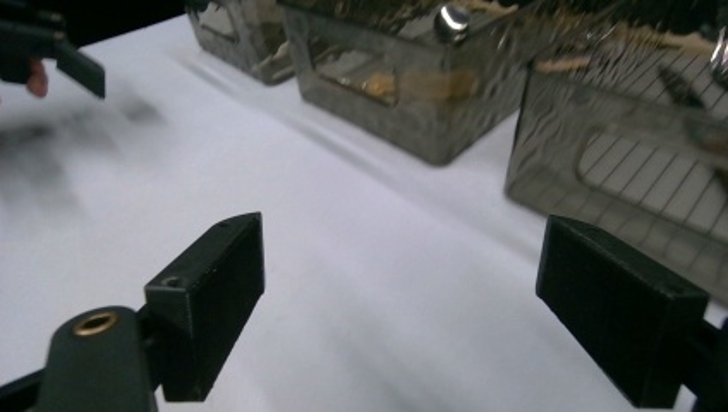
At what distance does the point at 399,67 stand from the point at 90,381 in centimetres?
19.4

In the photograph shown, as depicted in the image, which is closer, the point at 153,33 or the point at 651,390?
the point at 651,390

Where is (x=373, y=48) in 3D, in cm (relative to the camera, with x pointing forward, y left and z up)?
(21.0, -0.6, 9.0)

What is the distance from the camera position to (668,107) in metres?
0.128

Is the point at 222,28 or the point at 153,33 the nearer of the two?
the point at 222,28

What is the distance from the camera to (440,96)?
0.198 m

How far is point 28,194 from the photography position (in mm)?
259

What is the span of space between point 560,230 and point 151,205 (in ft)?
0.770

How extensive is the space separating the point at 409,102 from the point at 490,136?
0.069 metres

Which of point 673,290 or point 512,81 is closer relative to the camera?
point 673,290

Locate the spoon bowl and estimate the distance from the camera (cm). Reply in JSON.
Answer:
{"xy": [450, 19], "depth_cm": 35.2}

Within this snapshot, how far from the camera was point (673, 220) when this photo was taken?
0.484ft

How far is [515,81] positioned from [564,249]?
0.623 feet

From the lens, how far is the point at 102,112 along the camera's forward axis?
0.336 metres

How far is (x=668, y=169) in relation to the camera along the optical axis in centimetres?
21.3

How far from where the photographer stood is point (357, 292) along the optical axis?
0.577ft

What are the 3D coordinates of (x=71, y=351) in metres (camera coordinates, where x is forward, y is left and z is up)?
(0.053, 0.042, -0.021)

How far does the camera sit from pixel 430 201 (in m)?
0.212
